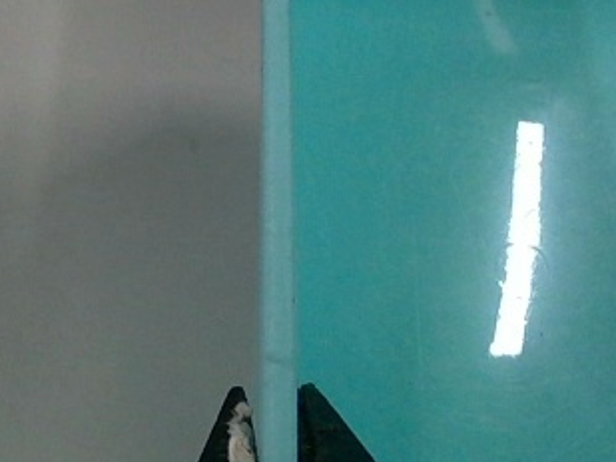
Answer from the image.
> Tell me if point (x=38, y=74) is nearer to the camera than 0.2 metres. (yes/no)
No.
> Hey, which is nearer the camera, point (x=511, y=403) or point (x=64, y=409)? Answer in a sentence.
That's point (x=511, y=403).
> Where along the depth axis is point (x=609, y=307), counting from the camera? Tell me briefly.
Looks like 0.197 metres.
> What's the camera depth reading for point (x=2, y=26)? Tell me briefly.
Maybe 0.315 metres.
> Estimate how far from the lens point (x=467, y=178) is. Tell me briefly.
0.203 metres from the camera.
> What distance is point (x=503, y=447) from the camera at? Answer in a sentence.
I'd estimate 0.180 metres.
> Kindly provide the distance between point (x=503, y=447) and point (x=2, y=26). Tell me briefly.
Straight line: 0.251 metres.
